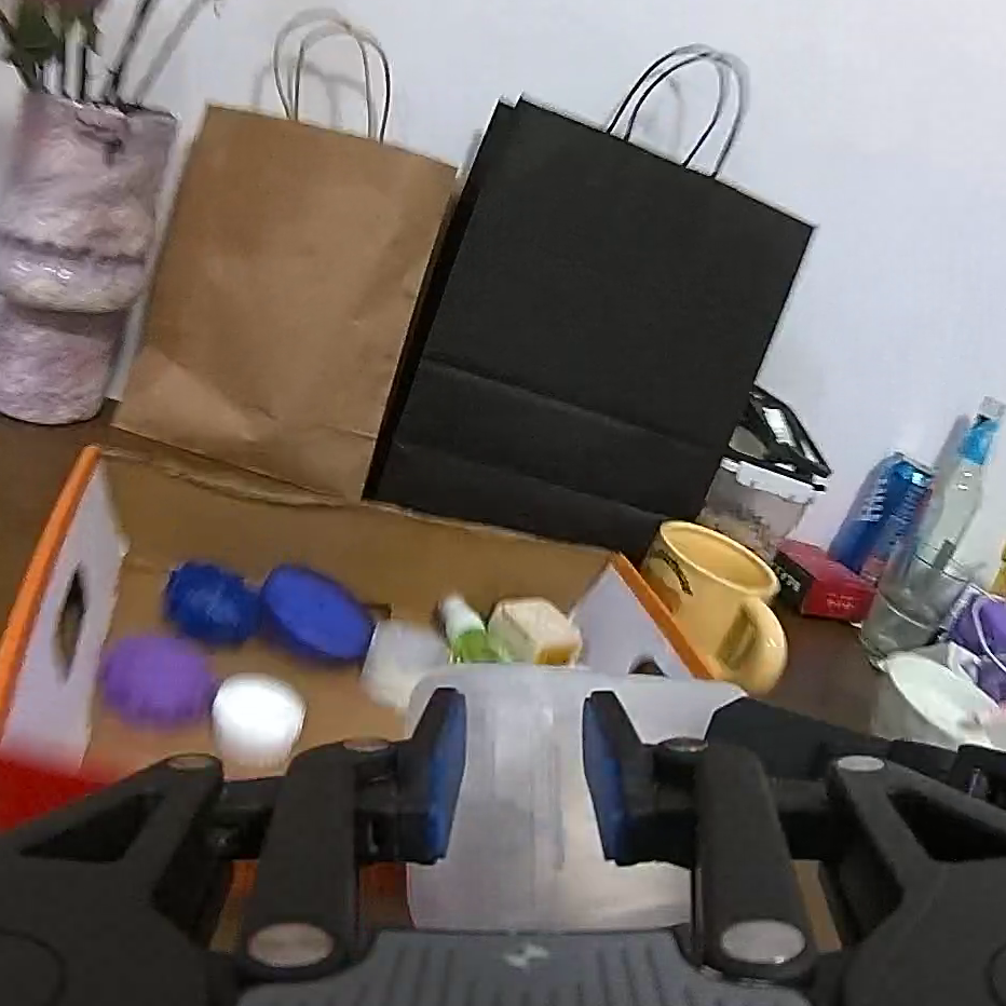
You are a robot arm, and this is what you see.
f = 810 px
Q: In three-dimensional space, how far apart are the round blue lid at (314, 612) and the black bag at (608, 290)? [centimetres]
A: 31.2
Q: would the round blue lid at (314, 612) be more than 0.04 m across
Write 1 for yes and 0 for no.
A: 1
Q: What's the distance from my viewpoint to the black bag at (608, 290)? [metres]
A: 0.564
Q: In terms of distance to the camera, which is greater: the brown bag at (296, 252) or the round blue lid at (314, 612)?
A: brown bag
